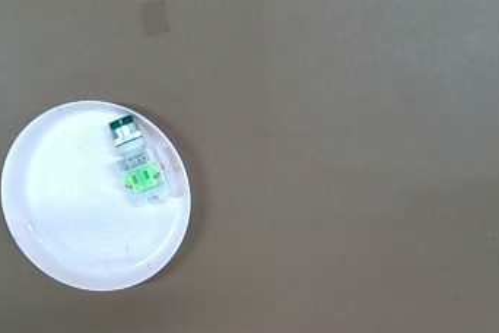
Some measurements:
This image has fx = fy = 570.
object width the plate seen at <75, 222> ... 0.185 meters
